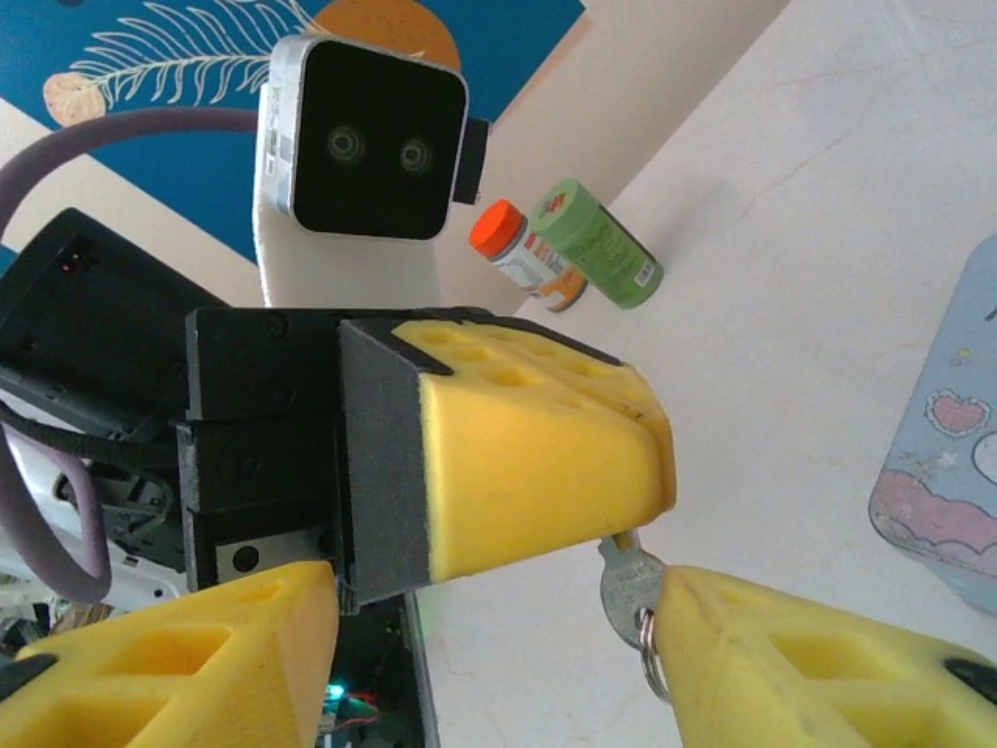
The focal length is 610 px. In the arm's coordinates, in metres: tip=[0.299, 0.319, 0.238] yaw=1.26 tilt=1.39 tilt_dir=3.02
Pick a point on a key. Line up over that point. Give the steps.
Key: pixel (630, 602)
Going straight down, the gripper lands at: (504, 592)
Error right in the image ≈ 0.007 m
Error up in the image ≈ 0.004 m
Image right, in the arm's axes = (cos(yaw), sin(yaw)) = (cos(1.26), sin(1.26)) = (0.306, 0.952)
Image up, in the arm's axes = (-sin(yaw), cos(yaw)) = (-0.952, 0.306)
Move = error right × image right + error up × image up = 0.007 × (0.306, 0.952) + 0.004 × (-0.952, 0.306) = (-0.002, 0.008) m
Target = tip + move = (0.299, 0.319) + (-0.002, 0.008) = (0.297, 0.327) m
Length of the move = √((-0.002)² + 0.008²) = 0.008 m
Lined up before the move (within 0.02 m)? 0.008 < 0.02, so yes
